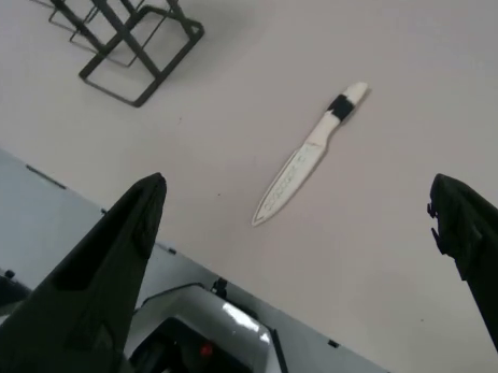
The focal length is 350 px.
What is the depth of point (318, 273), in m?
0.32
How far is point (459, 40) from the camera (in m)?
0.38
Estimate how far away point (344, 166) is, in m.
0.35
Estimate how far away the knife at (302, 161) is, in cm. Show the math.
Actual span ≈ 19.5 cm
Endpoints: (254, 225), (363, 82)
Apparent span = √((363 - 254)² + (225 - 82)²) = 180 px
Distance = focal length · actual span / apparent span = 350 · 19.5 / 180 = 37.9 cm
